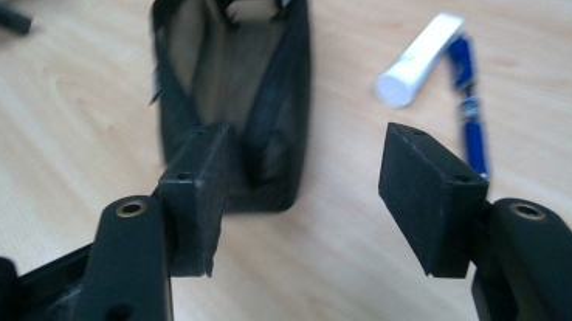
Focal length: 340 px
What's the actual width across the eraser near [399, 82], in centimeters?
Around 2.2 centimeters across.
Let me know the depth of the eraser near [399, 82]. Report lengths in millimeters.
221 millimeters, roughly.
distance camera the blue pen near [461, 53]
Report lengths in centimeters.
24.7 centimeters from the camera.
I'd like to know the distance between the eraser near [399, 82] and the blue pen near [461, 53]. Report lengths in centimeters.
That's roughly 6.6 centimeters.
